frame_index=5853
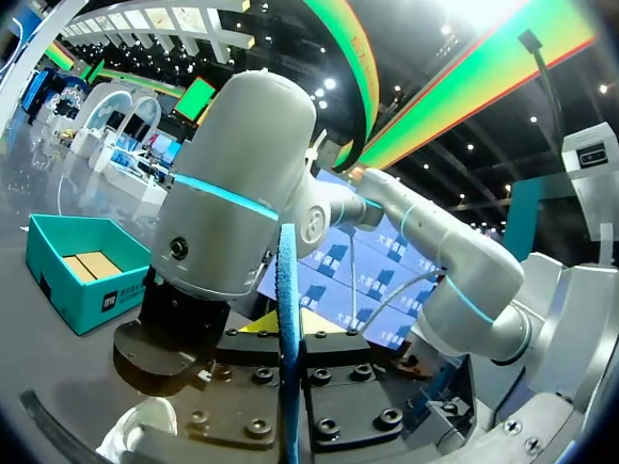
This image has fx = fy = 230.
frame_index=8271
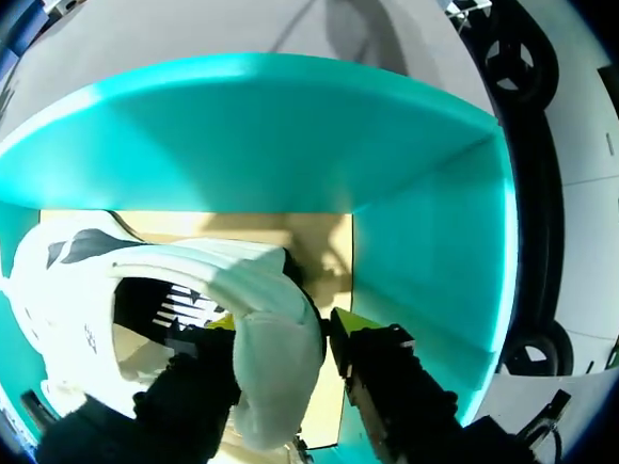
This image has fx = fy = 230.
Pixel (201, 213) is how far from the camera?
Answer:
0.16 m
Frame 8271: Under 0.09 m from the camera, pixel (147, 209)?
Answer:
no
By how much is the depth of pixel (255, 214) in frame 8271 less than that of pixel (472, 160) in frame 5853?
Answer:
4.55 m
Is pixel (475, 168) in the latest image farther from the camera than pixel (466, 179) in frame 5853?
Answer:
no
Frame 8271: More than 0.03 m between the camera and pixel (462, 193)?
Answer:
yes
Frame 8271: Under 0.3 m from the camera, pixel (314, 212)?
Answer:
yes
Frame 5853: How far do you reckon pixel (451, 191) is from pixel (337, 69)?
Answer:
5.32 m
